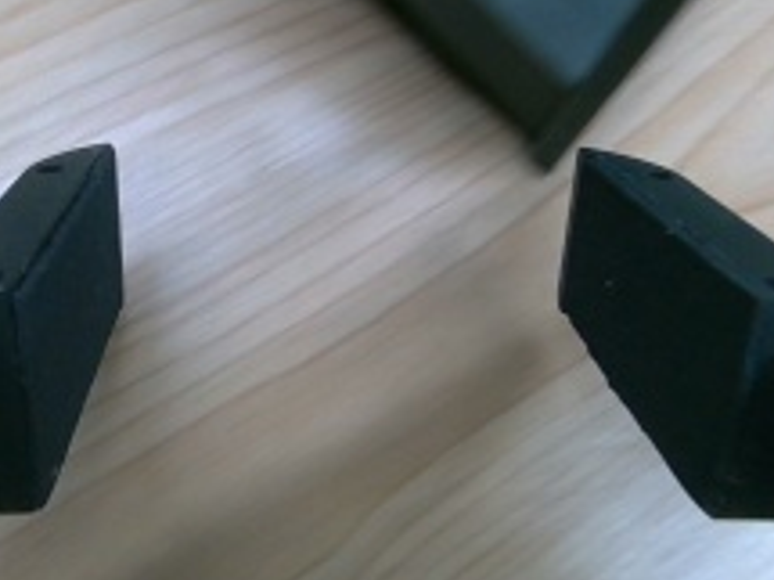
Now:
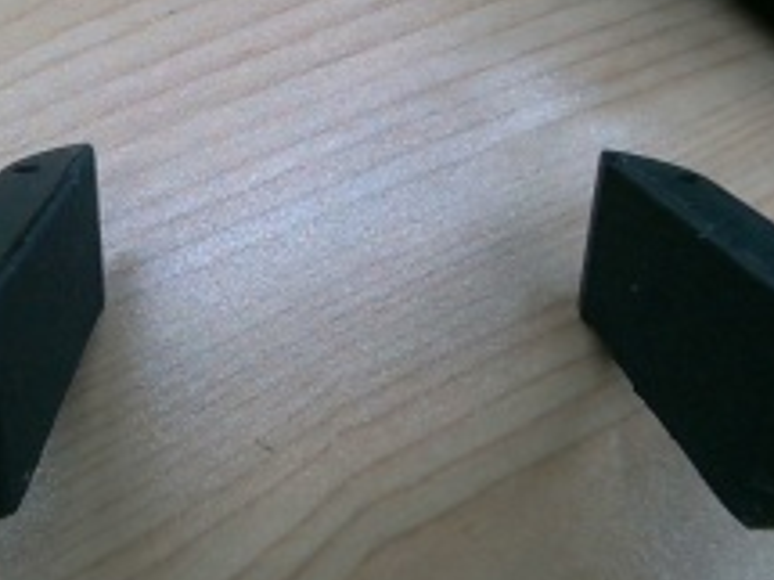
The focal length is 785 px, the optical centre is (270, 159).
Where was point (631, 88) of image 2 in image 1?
[262, 80]
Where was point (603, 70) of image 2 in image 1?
[236, 63]
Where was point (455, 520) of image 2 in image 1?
[41, 530]
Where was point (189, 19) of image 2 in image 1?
out of view
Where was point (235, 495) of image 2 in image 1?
out of view
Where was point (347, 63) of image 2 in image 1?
out of view
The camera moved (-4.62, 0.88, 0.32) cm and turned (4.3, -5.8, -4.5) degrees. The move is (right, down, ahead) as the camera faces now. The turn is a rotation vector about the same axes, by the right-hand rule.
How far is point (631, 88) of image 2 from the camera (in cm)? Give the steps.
Match in image 1: (262, 80)
Lens distortion: small
Without the rotation = (262, 80) rotated by (-4.3, 5.8, 4.5) degrees = (345, 142)
Shift in x = 345 − 631 = -286 px
Pixels from centre = 345 − 270 = 75 px
Depth = (focal length × move right − pixels from centre × move ahead) ÷ shift = (785 × (-4.62) − 75 × 0.32) ÷ (-286) = (-3626.7 − 24) ÷ (-286) = -3650.7 ÷ (-286) = 12.8 cm
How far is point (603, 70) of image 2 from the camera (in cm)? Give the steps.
Match in image 1: (236, 63)
Lens distortion: small
Without the rotation = (236, 63) rotated by (-4.3, 5.8, 4.5) degrees = (321, 123)
Shift in x = 321 − 603 = -282 px
Pixels from centre = 321 − 270 = 51 px
Depth = (focal length × move right − pixels from centre × move ahead) ÷ shift = (785 × (-4.62) − 51 × 0.32) ÷ (-282) = (-3626.7 − 16.32) ÷ (-282) = -3643.02 ÷ (-282) = 12.9 cm
